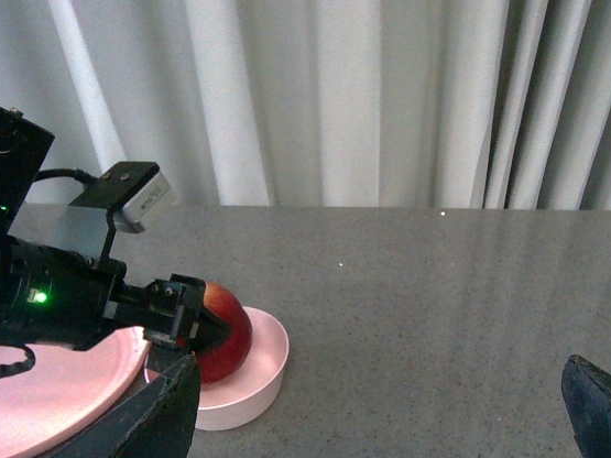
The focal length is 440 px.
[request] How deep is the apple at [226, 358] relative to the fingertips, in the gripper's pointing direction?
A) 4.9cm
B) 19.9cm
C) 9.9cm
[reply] B) 19.9cm
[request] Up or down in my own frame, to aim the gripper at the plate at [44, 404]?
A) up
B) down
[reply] B) down
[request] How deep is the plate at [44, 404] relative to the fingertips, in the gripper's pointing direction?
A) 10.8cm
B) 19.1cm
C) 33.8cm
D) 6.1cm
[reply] B) 19.1cm
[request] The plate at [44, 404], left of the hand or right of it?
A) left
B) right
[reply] A) left
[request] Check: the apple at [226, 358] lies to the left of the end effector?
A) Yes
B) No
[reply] A) Yes
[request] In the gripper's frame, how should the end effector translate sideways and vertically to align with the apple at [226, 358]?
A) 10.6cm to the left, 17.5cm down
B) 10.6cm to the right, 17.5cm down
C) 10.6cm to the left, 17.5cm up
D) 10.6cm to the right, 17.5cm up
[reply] A) 10.6cm to the left, 17.5cm down
